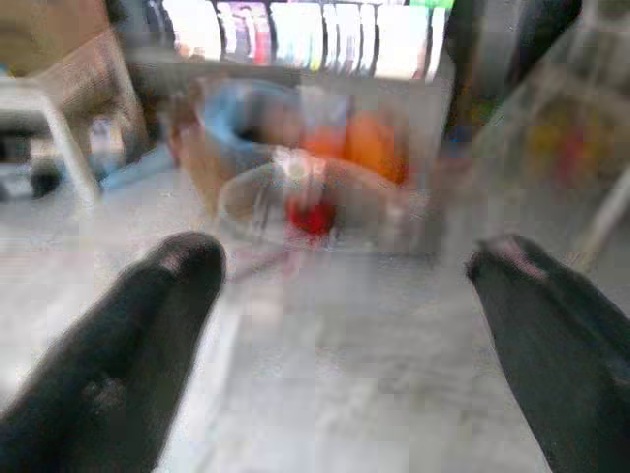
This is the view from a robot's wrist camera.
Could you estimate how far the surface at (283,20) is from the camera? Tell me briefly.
From where the picture was taken, the surface at (283,20) is about 140.1 cm away.
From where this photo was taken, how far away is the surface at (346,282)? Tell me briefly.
The camera sees the surface at (346,282) at a depth of 100.9 cm.
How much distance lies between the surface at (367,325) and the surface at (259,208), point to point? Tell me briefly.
Taking depth into account, the surface at (367,325) and the surface at (259,208) are 46.5 cm apart.
